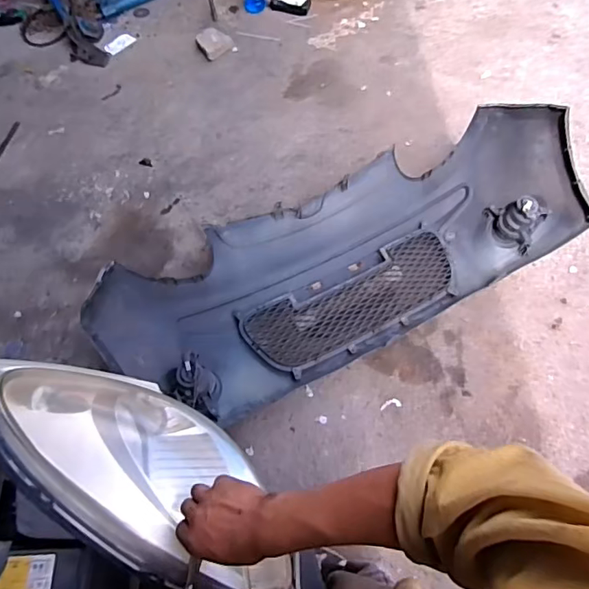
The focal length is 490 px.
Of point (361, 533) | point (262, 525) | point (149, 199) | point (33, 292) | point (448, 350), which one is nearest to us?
point (361, 533)

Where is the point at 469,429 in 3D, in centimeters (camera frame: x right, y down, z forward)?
(54.8, 42.3, 154.7)

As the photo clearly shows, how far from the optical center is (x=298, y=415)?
1584mm

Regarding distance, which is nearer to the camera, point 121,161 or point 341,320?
point 341,320

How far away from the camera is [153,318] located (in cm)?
149.9

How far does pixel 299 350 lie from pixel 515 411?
2.364 ft

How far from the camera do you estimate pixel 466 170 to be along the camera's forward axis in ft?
6.194

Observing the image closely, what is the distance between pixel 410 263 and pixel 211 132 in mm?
1220

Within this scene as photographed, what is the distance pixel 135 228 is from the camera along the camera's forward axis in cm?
207.1

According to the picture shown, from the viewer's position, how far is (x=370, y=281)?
1824 mm

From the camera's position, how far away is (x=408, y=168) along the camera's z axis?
2152mm

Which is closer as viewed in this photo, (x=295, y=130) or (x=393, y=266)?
(x=393, y=266)

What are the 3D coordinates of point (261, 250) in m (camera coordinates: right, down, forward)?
(-0.120, -0.159, 1.765)

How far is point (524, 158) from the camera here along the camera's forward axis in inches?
69.82

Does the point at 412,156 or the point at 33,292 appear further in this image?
the point at 412,156

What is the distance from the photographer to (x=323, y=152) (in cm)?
228.5

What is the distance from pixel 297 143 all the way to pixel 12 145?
1.495 m

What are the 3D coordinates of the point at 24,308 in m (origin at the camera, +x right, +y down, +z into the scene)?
(-1.059, 0.054, 1.897)

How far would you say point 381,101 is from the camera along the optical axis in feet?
7.968

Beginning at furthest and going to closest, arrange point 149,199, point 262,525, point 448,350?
point 149,199 > point 448,350 > point 262,525

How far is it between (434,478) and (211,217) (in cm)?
180.1

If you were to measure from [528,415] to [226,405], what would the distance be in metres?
0.956

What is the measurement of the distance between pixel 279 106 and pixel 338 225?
92.7 centimetres
